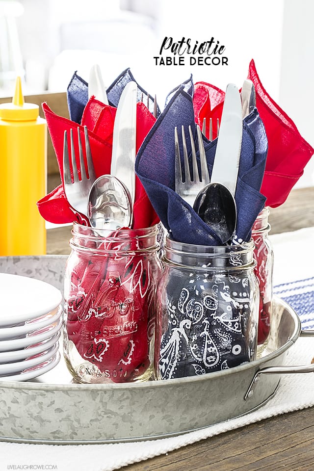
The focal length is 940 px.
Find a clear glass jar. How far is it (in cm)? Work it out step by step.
Position in the image: (111, 303)
Opposite edges: (106, 381), (115, 231)
Size in pixels = √((115 − 106)² + (381 − 231)²) = 150 px
True size ≈ 12.6 cm
Distance = focal length × true size / size in pixels = 940 × 12.6 / 150 = 79.0 cm
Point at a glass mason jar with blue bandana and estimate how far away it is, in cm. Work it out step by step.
Position in the image: (205, 309)
Opposite edges: (191, 375), (219, 247)
Size in pixels = √((219 − 191)² + (375 − 247)²) = 131 px
True size ≈ 10.5 cm
Distance = focal length × true size / size in pixels = 940 × 10.5 / 131 = 75.3 cm
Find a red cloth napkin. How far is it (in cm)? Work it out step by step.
Position in the image: (106, 277)
Opposite edges: (90, 98), (117, 381)
Size in pixels = √((117 − 90)² + (381 − 98)²) = 284 px
True size ≈ 23.9 cm
Distance = focal length × true size / size in pixels = 940 × 23.9 / 284 = 79.1 cm
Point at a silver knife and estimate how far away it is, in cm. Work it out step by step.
Position in the image: (125, 139)
Opposite edges: (127, 83), (132, 203)
Size in pixels = √((132 − 127)² + (203 − 83)²) = 120 px
True size ≈ 9.7 cm
Distance = focal length × true size / size in pixels = 940 × 9.7 / 120 = 76.0 cm
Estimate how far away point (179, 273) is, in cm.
75.6
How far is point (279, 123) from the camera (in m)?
0.852
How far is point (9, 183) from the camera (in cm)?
103.4
